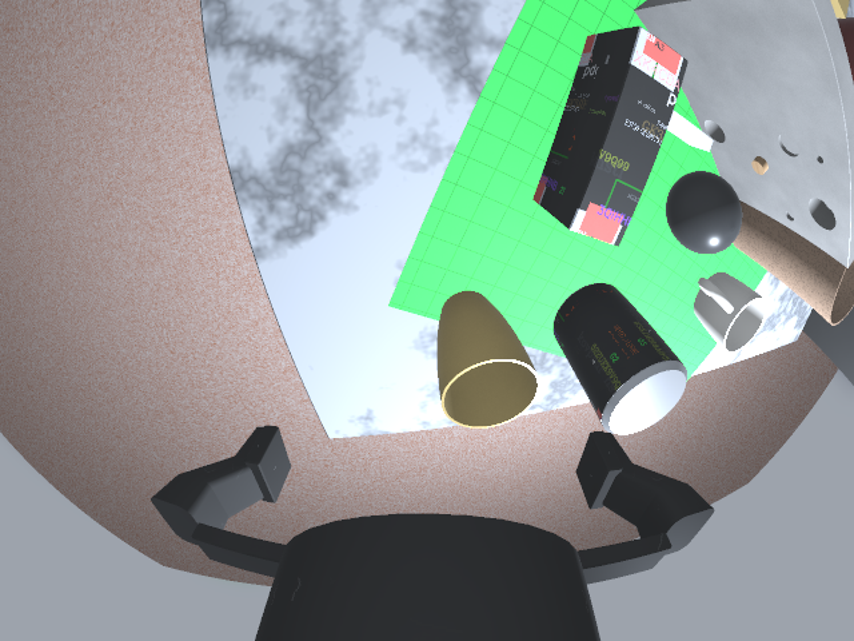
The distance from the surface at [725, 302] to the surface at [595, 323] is 14.4cm.
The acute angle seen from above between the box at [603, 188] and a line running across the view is 76 deg.
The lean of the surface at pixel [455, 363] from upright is 1 deg.
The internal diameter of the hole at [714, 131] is 2.2cm.
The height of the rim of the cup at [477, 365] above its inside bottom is 8.8cm.
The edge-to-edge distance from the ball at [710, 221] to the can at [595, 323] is 6.6cm.
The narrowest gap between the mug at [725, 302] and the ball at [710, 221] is 4.0cm.
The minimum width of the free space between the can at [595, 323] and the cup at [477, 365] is 4.8cm.
